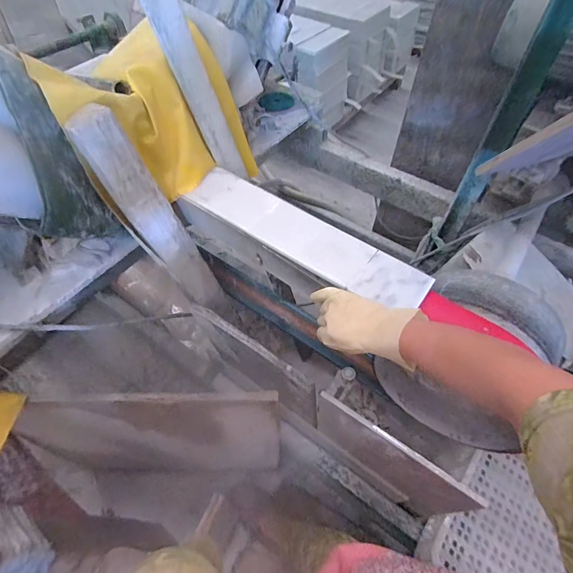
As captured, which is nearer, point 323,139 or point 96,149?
point 96,149

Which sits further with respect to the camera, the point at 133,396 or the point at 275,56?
the point at 275,56

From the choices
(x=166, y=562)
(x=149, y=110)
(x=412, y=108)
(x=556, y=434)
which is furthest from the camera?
(x=412, y=108)

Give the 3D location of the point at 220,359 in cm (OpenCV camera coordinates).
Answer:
(-18.2, 20.3, 101.2)

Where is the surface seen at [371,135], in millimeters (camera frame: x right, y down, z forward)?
(548, -974, 2364)

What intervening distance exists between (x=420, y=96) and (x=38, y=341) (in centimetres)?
151.5

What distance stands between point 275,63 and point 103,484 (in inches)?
47.70

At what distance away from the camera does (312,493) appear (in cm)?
105.6

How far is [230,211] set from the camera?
65.1 centimetres

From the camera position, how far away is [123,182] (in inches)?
22.41

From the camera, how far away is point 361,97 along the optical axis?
199.2 centimetres

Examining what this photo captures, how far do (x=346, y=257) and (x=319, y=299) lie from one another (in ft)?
0.286

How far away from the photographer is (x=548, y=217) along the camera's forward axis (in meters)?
0.959

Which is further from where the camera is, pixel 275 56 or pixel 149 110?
pixel 275 56

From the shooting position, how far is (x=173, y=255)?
26.88 inches

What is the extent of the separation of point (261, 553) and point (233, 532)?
92 millimetres

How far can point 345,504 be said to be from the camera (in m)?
1.006

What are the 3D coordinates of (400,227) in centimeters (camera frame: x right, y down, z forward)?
(46.5, -23.9, 149.3)

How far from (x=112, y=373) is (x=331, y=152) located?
110.3cm

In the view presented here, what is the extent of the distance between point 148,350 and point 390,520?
0.919 metres

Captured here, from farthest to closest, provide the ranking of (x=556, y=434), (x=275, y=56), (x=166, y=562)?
1. (x=275, y=56)
2. (x=166, y=562)
3. (x=556, y=434)

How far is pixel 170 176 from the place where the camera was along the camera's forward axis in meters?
0.673

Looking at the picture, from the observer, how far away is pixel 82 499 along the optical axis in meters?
1.065
